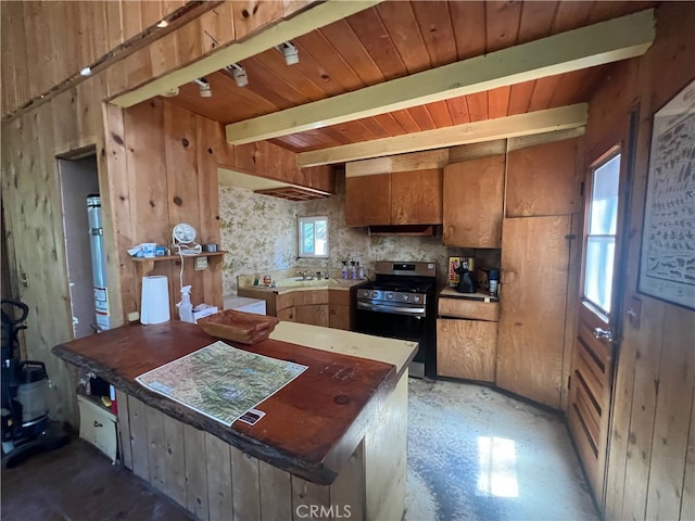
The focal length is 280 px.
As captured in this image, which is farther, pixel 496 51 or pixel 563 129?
pixel 563 129

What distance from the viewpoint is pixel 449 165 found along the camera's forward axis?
2748mm

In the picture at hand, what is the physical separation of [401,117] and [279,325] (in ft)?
5.70

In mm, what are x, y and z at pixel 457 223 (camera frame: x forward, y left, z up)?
(2729, -1081, 368)

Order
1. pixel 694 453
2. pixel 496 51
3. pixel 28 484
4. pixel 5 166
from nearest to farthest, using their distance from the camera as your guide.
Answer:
pixel 694 453 → pixel 496 51 → pixel 28 484 → pixel 5 166

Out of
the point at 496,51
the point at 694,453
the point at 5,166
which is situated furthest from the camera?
the point at 5,166

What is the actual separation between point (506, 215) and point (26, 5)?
12.0 ft

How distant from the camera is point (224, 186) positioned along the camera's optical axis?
3.08 metres

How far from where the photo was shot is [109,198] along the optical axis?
1.50m

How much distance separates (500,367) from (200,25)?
308 centimetres

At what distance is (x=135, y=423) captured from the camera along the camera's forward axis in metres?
1.60

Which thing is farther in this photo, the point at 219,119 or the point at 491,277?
the point at 491,277

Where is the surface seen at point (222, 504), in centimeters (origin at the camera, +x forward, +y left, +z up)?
(128, 58, -112)

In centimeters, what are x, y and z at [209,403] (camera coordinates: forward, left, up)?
(80, 40, -41)

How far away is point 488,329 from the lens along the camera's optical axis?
2.58m

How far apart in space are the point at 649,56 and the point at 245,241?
3426 millimetres

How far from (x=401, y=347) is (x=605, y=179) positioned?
1688 mm

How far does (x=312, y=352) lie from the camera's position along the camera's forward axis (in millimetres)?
1160

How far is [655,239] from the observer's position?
41.3 inches

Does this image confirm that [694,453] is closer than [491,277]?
Yes

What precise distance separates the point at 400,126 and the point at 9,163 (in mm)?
3000

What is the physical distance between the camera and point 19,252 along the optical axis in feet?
7.24

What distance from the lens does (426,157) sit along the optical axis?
294 centimetres
